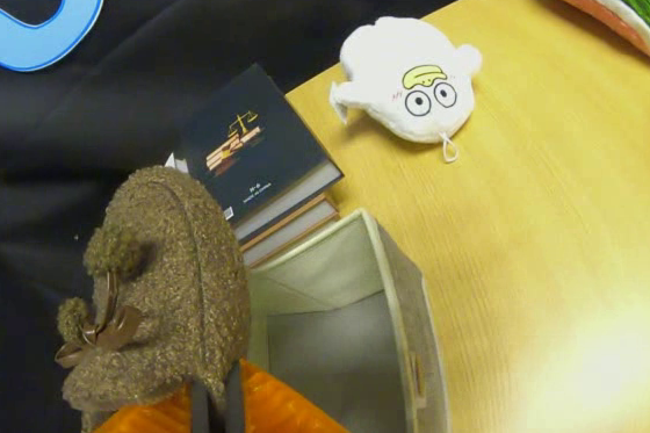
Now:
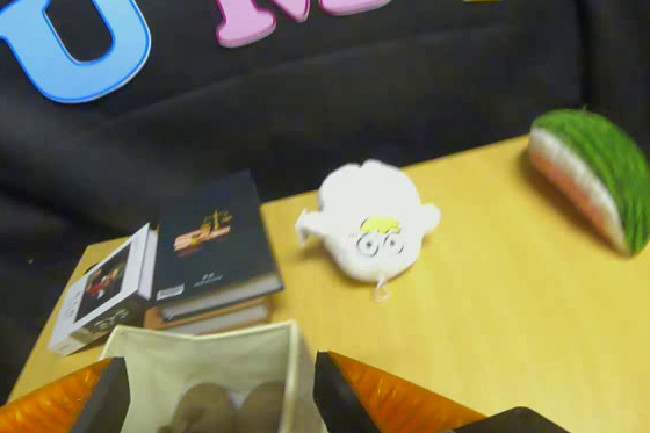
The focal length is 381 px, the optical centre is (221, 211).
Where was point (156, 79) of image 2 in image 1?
[123, 10]
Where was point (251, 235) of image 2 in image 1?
[285, 127]
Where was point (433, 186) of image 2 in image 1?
[459, 28]
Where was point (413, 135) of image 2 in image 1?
out of view
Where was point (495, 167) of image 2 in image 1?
[511, 1]
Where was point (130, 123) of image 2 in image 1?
[115, 63]
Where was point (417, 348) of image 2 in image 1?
[513, 208]
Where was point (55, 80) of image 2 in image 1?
[19, 52]
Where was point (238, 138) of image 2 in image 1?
[233, 41]
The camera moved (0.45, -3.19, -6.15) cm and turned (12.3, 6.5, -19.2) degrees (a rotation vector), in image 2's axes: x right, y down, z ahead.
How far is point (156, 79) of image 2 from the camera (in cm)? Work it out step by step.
Match in image 1: (123, 10)
Lens distortion: too large to triangulate
Depth ≈ 70.2 cm
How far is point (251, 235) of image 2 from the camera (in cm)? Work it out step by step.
Match in image 1: (285, 127)
Lens distortion: too large to triangulate
Depth ≈ 50.0 cm
